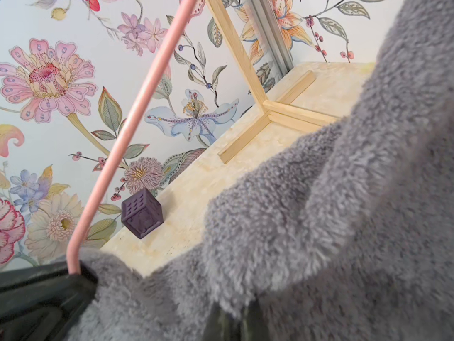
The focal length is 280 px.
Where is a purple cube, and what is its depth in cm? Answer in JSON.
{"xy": [141, 209], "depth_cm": 50.5}
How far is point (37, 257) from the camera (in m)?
0.58
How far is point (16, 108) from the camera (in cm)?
49.8
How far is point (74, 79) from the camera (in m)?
0.53
